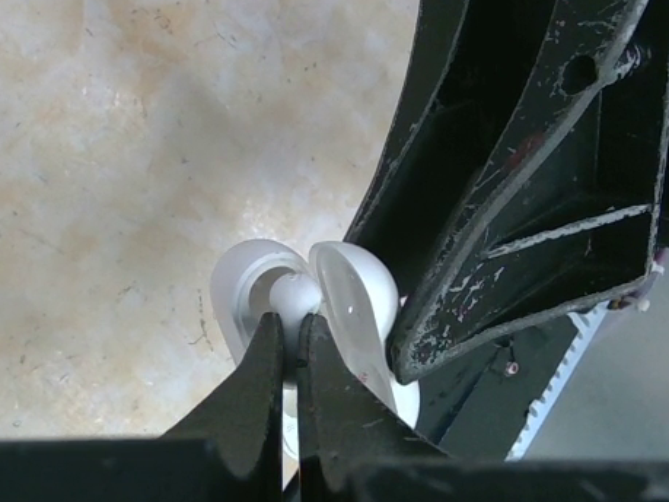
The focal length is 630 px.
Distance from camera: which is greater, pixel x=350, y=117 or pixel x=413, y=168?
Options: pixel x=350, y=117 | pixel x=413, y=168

pixel x=350, y=117

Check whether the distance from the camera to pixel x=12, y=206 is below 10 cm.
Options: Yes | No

No

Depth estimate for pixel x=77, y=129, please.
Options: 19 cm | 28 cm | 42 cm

28 cm

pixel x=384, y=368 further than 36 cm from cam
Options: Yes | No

No

